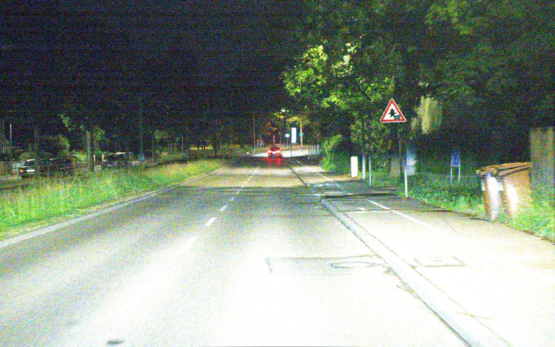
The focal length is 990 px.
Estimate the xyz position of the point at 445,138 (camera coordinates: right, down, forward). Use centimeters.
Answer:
(762, -138, 4463)

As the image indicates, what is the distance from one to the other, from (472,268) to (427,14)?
1409 cm

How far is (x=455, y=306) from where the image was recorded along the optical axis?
30.8 ft

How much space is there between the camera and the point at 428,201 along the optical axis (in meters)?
29.3

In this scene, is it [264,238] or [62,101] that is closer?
[264,238]

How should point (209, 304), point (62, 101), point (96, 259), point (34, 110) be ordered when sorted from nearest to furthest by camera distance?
1. point (209, 304)
2. point (96, 259)
3. point (34, 110)
4. point (62, 101)

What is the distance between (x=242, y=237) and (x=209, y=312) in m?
9.20

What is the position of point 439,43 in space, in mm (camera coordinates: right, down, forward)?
(4060, -3120, 24547)

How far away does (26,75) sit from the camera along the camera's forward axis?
61337mm

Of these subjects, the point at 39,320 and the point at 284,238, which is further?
the point at 284,238

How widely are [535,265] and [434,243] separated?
11.4 ft

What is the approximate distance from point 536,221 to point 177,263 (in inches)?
261

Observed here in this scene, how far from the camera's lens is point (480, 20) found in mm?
22617

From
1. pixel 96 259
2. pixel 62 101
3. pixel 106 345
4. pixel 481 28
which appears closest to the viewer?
pixel 106 345

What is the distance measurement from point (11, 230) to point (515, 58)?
12.7 m

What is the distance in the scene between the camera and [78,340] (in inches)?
325

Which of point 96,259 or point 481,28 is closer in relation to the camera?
point 96,259

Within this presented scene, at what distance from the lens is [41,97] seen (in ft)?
202

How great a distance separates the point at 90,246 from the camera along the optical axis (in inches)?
670

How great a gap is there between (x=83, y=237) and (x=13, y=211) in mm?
2851

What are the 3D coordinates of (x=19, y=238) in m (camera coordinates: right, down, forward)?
(-4.47, 1.18, 17.29)

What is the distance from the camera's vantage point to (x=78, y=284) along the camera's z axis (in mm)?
11900

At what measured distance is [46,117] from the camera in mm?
62408
